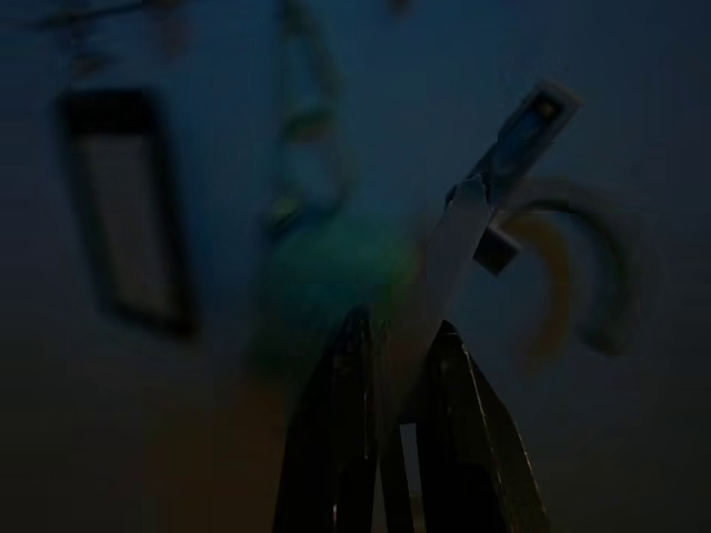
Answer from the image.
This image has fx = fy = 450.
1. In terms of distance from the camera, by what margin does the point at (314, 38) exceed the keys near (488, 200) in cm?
Approximately 5.4 cm
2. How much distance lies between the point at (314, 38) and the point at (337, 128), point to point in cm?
Approximately 3.1 cm
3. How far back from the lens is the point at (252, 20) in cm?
Approximately 15.4 cm
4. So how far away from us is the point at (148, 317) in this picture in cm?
Approximately 20.0 cm
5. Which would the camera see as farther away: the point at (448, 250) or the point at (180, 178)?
The point at (180, 178)
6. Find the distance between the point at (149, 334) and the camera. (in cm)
Approximately 20.4 cm
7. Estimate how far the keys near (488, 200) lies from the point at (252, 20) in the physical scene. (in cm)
Approximately 11.2 cm
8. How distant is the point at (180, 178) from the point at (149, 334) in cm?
Approximately 7.7 cm
